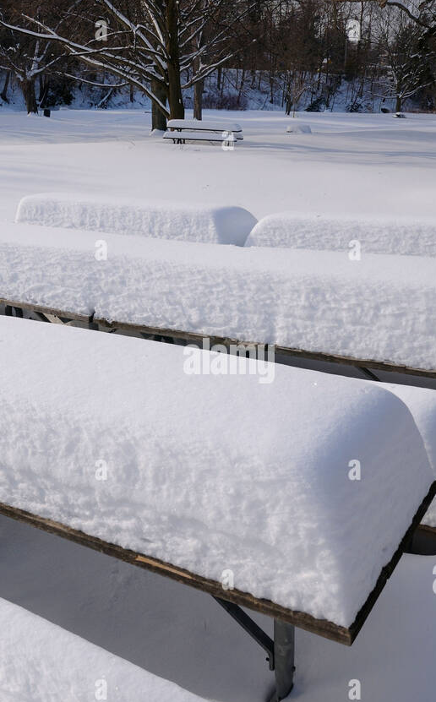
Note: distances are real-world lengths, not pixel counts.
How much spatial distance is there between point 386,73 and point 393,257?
174ft

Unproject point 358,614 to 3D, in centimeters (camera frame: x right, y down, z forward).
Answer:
(35, 66, 173)

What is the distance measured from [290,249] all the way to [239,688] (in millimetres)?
2784

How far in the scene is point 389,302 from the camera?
3489mm

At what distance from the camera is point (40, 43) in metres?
32.5

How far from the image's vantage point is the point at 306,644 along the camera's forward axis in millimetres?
2541

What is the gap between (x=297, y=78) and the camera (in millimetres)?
44123

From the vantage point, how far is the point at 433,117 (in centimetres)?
4235

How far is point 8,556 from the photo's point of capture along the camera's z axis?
328 cm

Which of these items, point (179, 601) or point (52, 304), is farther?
point (52, 304)

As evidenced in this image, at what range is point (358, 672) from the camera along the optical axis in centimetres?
237

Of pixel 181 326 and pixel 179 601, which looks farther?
pixel 181 326

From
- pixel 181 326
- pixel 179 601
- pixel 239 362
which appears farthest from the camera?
pixel 181 326

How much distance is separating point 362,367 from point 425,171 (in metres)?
8.37

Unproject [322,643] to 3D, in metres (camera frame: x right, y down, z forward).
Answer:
(0.38, 1.07, 2.53)

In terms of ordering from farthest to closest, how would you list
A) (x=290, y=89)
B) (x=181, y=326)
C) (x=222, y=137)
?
(x=290, y=89) → (x=222, y=137) → (x=181, y=326)

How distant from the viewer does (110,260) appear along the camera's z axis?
4337 millimetres

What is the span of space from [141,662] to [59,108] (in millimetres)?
42094

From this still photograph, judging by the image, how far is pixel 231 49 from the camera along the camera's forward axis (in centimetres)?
2385

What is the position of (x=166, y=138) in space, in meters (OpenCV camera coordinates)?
(-1.11, -4.62, 16.00)

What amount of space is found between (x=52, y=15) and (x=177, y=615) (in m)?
23.7

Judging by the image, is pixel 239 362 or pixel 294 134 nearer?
pixel 239 362

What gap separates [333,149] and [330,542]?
44.8 feet
